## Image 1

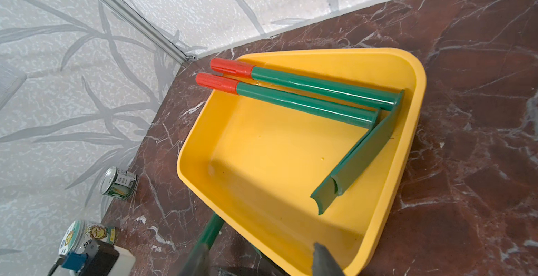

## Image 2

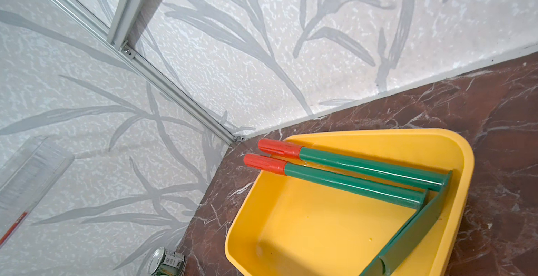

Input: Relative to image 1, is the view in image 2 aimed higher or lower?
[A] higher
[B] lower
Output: [A] higher
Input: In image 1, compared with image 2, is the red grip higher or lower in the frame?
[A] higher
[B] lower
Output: [A] higher
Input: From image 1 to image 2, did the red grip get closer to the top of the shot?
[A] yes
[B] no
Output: [B] no
